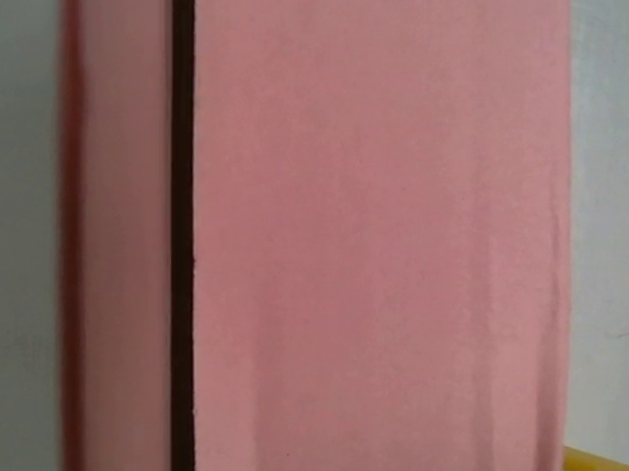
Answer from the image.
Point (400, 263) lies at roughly 56 millimeters from the camera.
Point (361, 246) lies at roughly 55 millimeters from the camera.
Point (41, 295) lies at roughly 157 millimeters from the camera.
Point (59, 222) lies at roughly 159 millimeters from the camera.
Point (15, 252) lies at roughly 157 millimeters from the camera.
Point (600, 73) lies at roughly 181 millimeters from the camera.
